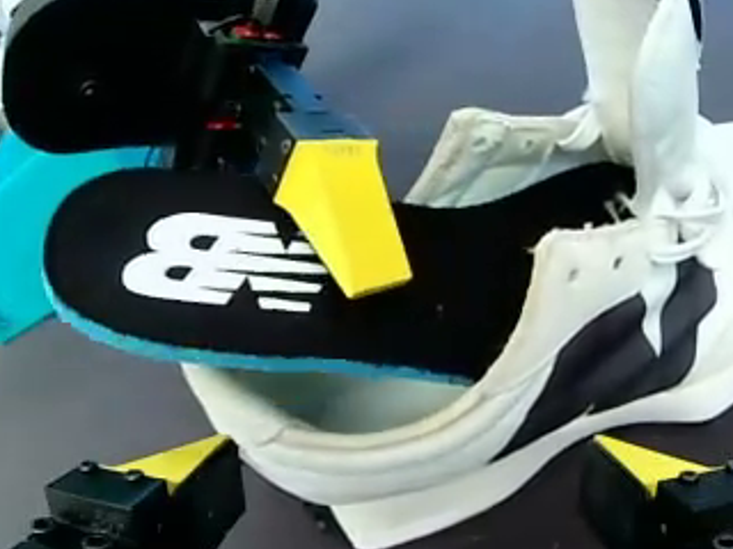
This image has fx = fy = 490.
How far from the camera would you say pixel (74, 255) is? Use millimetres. 98
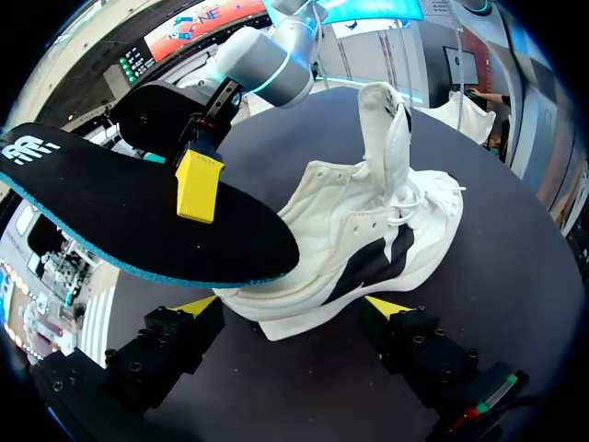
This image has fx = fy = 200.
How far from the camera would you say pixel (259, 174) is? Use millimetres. 405
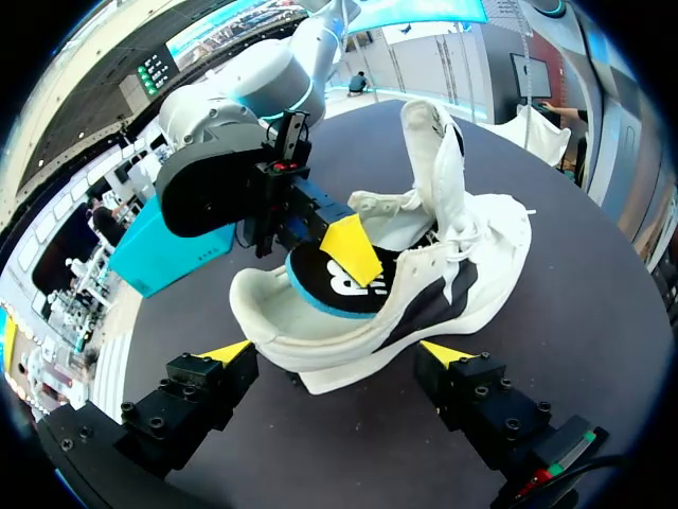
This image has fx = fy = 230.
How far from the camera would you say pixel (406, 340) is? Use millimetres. 167
